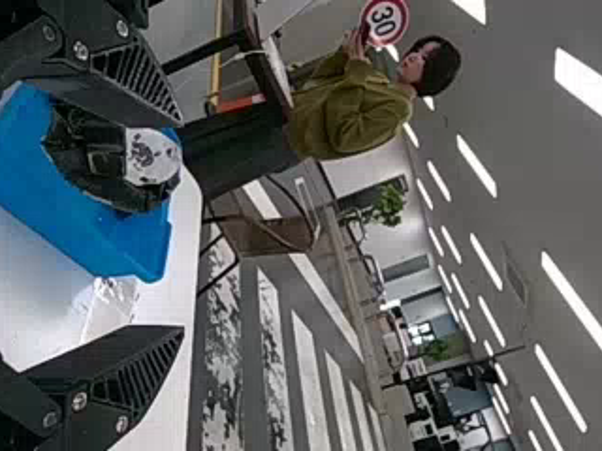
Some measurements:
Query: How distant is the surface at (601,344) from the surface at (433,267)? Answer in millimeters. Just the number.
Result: 5156
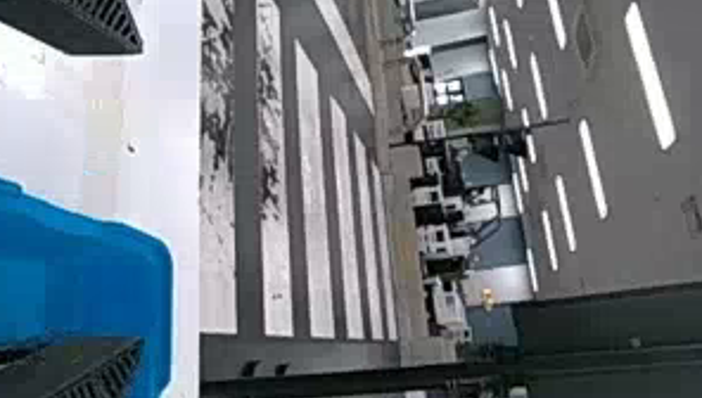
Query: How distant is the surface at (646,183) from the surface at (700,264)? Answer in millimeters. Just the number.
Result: 1131
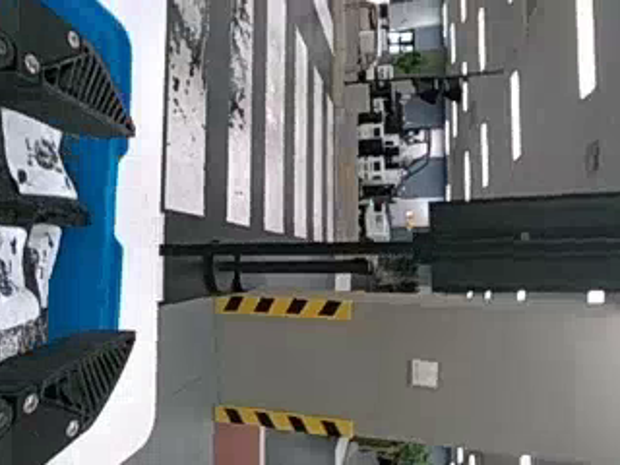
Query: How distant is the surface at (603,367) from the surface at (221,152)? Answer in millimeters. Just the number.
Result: 2258
